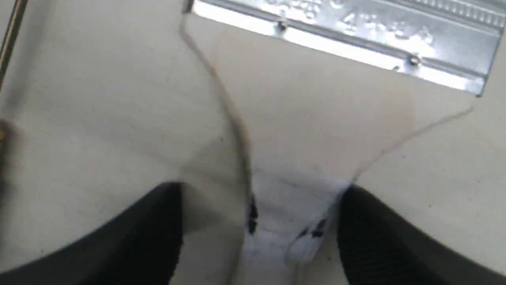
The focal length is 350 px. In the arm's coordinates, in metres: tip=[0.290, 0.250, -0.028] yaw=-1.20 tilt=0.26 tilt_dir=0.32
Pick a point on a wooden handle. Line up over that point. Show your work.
Wooden handle: pixel (277, 221)
Spot straight below the gripper: (259, 211)
Error right in the image ≈ 0.005 m
Error up in the image ≈ -0.001 m
Image right, in the arm's axes = (cos(yaw), sin(yaw)) = (cos(-1.20), sin(-1.20)) = (0.362, -0.932)
Image up, in the arm's axes = (-sin(yaw), cos(yaw)) = (0.932, 0.362)
Move = error right * image right + error up * image up = 0.005 * (0.362, -0.932) + (-0.001) * (0.932, 0.362) = (0.001, -0.005) m
Goal = tip + move = (0.290, 0.250) + (0.001, -0.005) = (0.291, 0.245) m
Length of the move = sqrt(0.001^2 + (-0.005)^2) = 0.005 m
Lined up to begin with (within 0.02 m)? 0.005 < 0.02, so yes
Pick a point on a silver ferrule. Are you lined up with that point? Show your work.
Silver ferrule: pixel (356, 43)
Spot straight below the gripper: (259, 211)
Error right in the image ≈ 0.028 m
Error up in the image ≈ 0.057 m
Image right, in the arm's axes = (cos(yaw), sin(yaw)) = (cos(-1.20), sin(-1.20)) = (0.362, -0.932)
Image up, in the arm's axes = (-sin(yaw), cos(yaw)) = (0.932, 0.362)
Move = error right * image right + error up * image up = 0.028 * (0.362, -0.932) + 0.057 * (0.932, 0.362) = (0.063, -0.005) m
Goal = tip + move = (0.290, 0.250) + (0.063, -0.005) = (0.353, 0.245) m
Length of the move = sqrt(0.063^2 + (-0.005)^2) = 0.063 m
Lined up (within 0.02 m)? 0.063 >= 0.02, so no
